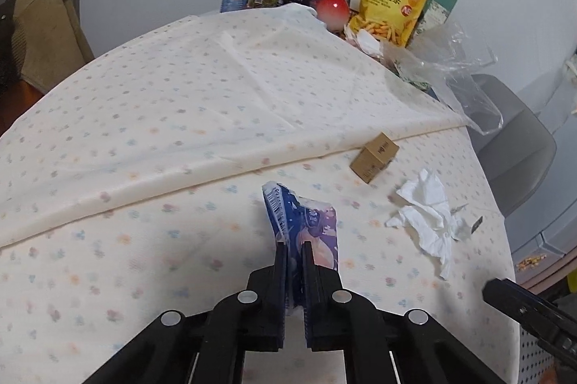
Width of the small brown cardboard box please.
=> About 2.7 centimetres.
Where along the depth axis is the small brown cardboard box, counting from the camera?
=> About 21.9 centimetres.
